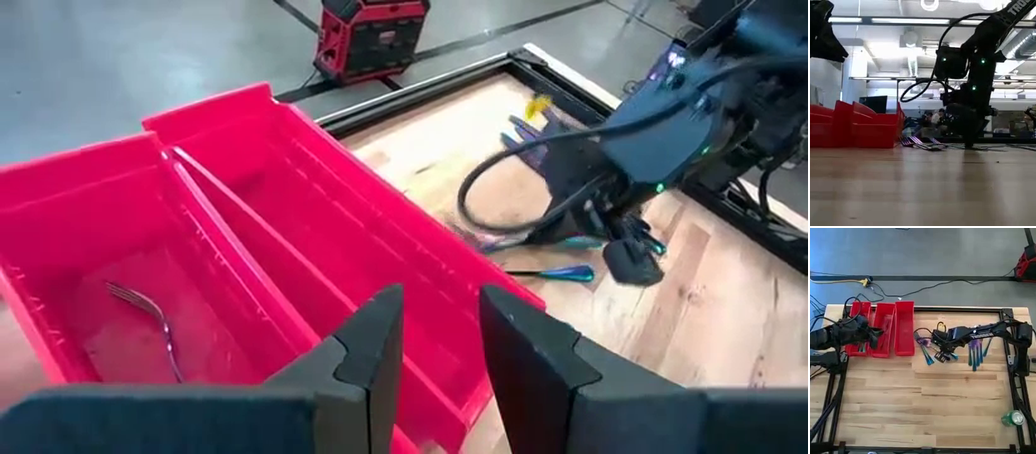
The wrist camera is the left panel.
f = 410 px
For the tray @ (416, 272) versus the surface at (638, 327), the deeper object is the surface at (638, 327).
For the surface at (106, 125) versus the surface at (391, 327), the deeper object is the surface at (106, 125).
For the surface at (566, 311) versus the surface at (279, 84), the deeper object is the surface at (279, 84).
For the surface at (288, 77) versus the surface at (577, 253), the deeper object is the surface at (288, 77).
distance from the tray @ (416, 272) to the surface at (391, 327) is roughly 25cm
